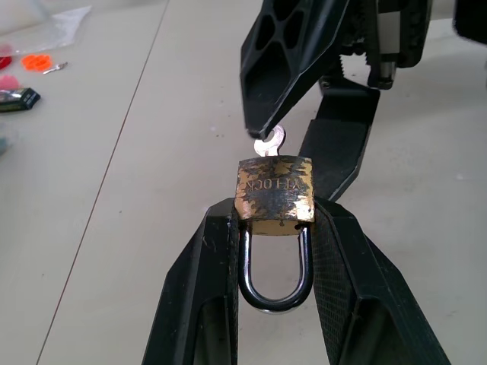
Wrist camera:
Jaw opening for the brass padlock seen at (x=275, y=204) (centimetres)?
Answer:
2.2 centimetres
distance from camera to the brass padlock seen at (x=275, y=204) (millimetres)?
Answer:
90 millimetres
